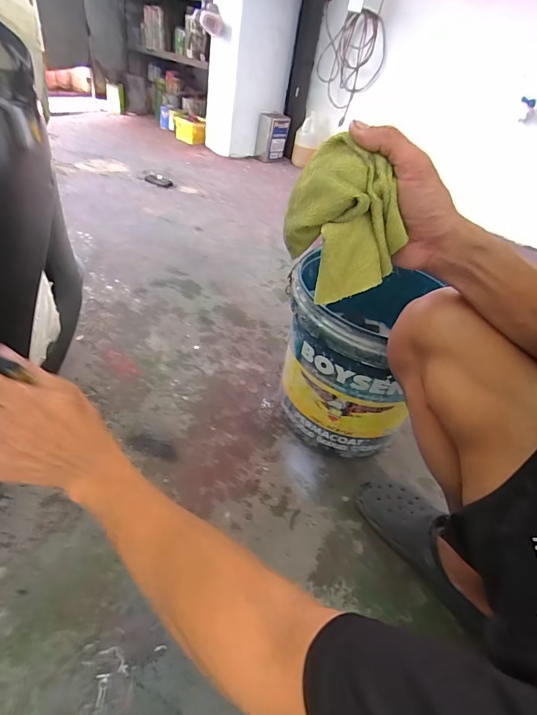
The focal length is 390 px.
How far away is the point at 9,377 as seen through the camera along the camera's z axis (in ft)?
1.10

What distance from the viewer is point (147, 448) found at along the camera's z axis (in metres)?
0.72

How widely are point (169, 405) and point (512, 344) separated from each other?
0.63 metres

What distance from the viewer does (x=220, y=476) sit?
2.323 feet

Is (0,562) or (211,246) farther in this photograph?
(211,246)

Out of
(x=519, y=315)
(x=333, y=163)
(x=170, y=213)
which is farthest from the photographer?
(x=170, y=213)

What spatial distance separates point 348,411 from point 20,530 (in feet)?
1.79

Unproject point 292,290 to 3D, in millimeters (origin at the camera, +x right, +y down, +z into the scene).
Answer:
(41, -117, 671)

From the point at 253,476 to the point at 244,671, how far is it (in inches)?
18.92

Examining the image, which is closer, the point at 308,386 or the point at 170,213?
the point at 308,386

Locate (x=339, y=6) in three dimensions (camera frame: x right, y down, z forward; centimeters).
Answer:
(39.2, -194.2, 210.6)

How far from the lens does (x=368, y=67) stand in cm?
213.2

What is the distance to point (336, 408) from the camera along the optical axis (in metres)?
0.68

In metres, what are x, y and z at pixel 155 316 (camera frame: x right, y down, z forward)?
(-0.312, -0.115, 1.056)

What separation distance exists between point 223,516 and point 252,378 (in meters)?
0.35

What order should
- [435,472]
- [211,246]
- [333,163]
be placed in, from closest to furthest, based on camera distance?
1. [333,163]
2. [435,472]
3. [211,246]

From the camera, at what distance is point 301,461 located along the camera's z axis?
76.1 cm

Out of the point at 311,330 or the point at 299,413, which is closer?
the point at 311,330

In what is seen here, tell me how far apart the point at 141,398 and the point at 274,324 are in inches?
17.60

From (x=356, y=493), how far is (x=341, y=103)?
2.48 meters

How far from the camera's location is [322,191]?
343 mm

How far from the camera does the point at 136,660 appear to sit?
49.2 cm

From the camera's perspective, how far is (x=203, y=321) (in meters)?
1.08
